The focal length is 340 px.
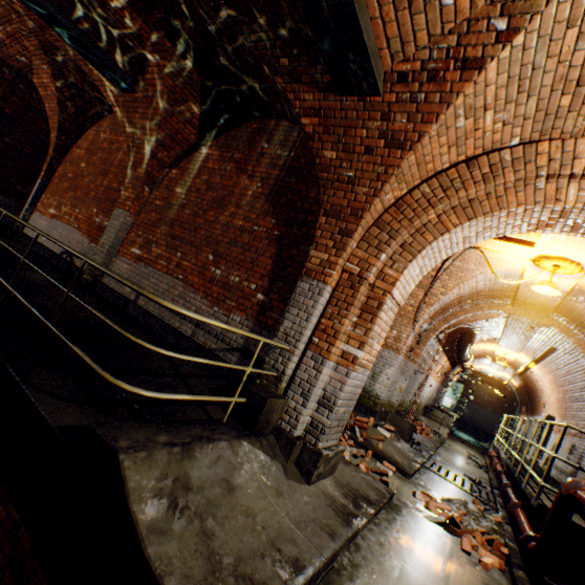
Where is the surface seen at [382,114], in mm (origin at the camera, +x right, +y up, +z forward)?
(1015, 2016, 3858)

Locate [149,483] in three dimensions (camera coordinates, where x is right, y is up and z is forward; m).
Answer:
(-1.01, -1.35, 2.32)

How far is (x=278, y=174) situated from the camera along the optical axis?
5.63 metres

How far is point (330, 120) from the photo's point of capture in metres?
4.27

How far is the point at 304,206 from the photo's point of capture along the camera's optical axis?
518 centimetres

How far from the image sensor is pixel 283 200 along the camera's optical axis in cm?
540

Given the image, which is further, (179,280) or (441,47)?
(179,280)

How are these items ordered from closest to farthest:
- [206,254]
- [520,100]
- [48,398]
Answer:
1. [48,398]
2. [520,100]
3. [206,254]

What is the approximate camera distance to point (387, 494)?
4978 millimetres

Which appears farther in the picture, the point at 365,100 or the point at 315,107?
the point at 315,107

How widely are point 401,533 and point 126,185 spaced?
791 centimetres

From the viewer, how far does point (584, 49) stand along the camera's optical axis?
113 inches

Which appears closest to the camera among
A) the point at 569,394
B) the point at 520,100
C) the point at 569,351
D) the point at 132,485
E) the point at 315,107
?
the point at 132,485

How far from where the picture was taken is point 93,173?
861 centimetres

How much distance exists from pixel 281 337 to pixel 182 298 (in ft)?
7.42

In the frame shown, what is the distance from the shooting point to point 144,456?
7.98 ft

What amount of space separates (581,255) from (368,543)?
5.29 meters

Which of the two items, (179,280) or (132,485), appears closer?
(132,485)

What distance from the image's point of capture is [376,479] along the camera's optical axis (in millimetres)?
5407

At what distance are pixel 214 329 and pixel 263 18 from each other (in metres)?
4.08

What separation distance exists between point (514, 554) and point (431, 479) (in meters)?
2.50

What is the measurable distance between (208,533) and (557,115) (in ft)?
16.4

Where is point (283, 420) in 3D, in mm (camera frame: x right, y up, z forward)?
(-114, -1614, 4184)
